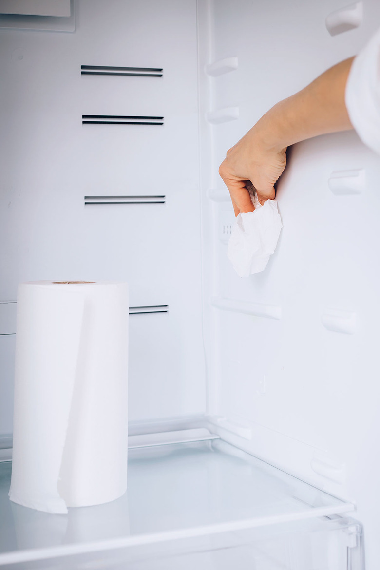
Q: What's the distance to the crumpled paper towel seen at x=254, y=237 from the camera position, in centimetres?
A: 102.9 centimetres
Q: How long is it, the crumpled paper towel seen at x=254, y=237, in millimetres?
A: 95 millimetres
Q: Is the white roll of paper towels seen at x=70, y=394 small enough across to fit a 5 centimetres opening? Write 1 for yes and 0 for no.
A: 0
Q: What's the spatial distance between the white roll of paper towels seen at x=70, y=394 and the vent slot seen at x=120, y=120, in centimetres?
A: 41.5 centimetres
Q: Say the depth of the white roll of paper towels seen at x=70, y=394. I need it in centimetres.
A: 92.6 centimetres
